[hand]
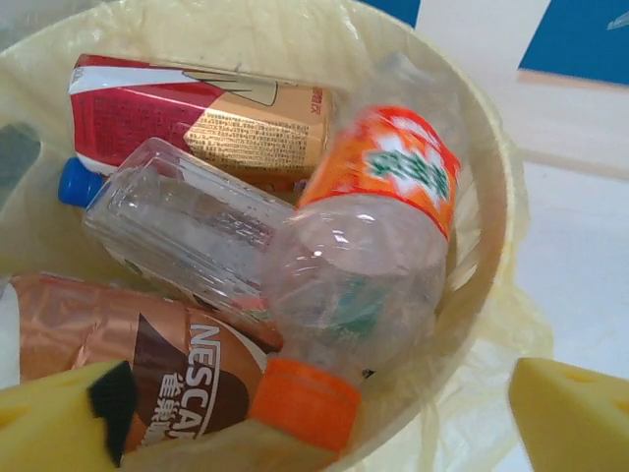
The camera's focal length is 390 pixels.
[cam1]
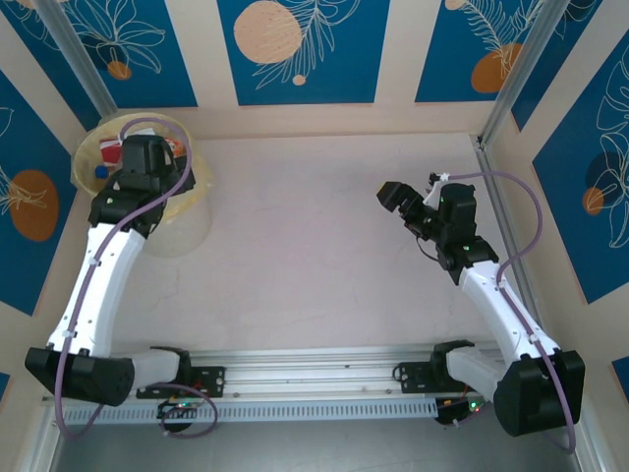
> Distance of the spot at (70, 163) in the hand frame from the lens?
23.7 cm
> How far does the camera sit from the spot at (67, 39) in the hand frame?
24.0 cm
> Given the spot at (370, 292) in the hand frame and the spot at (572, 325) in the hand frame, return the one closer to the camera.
The spot at (370, 292) in the hand frame
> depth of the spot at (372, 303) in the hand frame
13.4 cm
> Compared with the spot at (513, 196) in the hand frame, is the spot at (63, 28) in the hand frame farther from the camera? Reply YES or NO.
YES
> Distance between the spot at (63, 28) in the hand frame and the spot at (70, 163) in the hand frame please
8.3 cm
